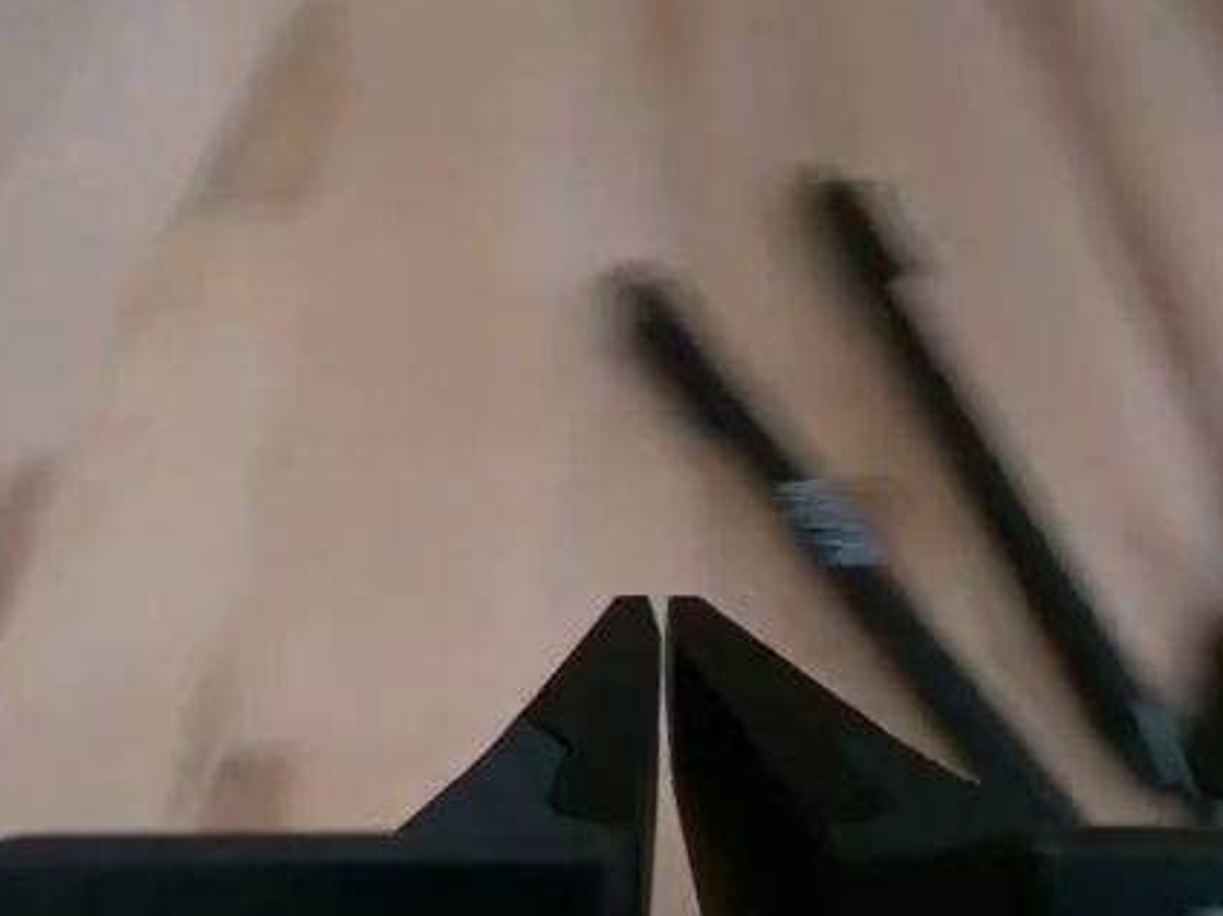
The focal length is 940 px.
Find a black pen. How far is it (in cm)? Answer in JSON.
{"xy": [1137, 726], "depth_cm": 14.5}
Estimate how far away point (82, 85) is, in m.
0.254
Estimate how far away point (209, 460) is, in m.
0.183
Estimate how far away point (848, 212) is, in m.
0.205
